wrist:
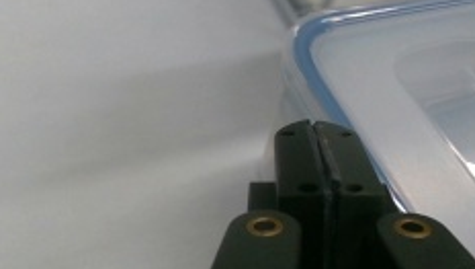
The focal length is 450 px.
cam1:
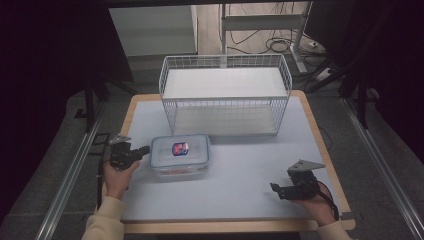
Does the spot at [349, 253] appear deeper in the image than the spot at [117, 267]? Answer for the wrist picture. no
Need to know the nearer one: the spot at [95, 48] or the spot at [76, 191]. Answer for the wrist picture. spot at [76, 191]
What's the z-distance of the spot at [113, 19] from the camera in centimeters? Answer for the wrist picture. 20.7
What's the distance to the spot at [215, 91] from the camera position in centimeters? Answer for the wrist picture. 19.3
